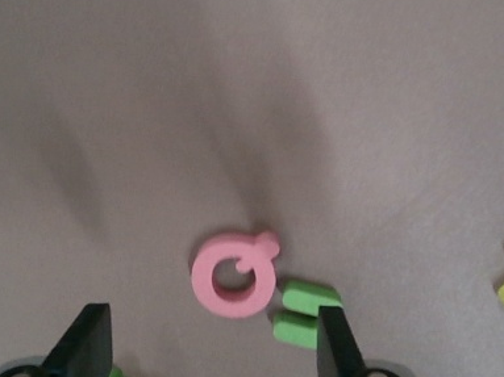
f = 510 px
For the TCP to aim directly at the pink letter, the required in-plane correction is 14 millimetres to the right and 22 millimetres up.
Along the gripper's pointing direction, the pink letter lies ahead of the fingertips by 31 millimetres.
